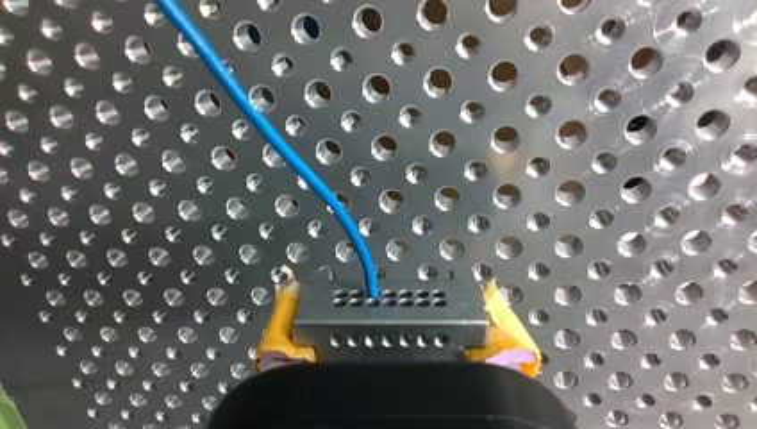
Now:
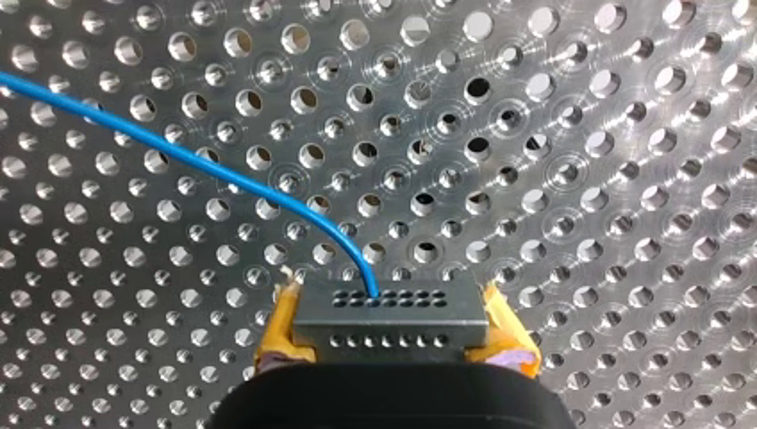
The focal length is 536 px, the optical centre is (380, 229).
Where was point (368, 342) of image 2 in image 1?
moved
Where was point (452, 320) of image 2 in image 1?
moved
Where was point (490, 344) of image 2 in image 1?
moved
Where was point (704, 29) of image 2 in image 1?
out of view
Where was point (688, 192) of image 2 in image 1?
out of view
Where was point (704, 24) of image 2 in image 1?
out of view
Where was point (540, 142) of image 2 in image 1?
out of view
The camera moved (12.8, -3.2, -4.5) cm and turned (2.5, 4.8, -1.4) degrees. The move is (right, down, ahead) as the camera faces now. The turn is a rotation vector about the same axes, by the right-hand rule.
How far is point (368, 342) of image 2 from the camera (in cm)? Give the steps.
In image 1: it moved, so can't triangulate
Depth ≈ 11.6 cm
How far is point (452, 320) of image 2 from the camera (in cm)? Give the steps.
In image 1: it moved, so can't triangulate
Depth ≈ 11.2 cm
